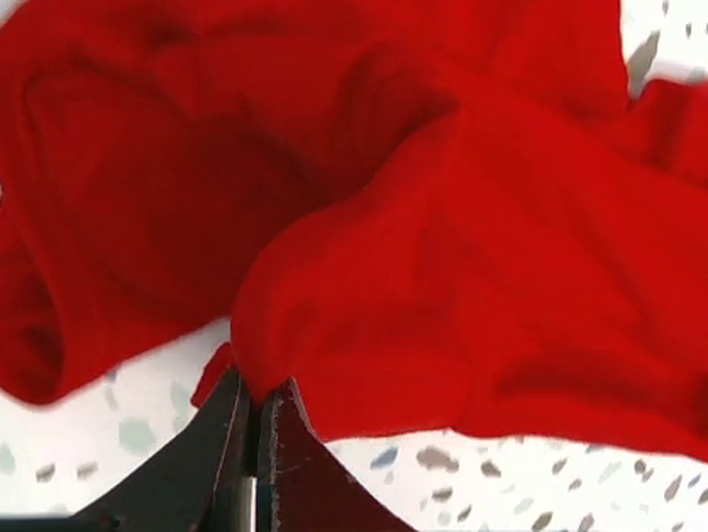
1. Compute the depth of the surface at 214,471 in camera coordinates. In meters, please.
0.086 meters
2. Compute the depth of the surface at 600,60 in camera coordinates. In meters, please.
0.284 meters
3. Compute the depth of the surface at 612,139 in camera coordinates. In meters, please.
0.308 meters
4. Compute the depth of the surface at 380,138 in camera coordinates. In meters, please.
0.234 meters
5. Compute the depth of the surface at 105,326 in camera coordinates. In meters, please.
0.226 meters
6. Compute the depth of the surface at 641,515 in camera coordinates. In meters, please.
0.458 meters
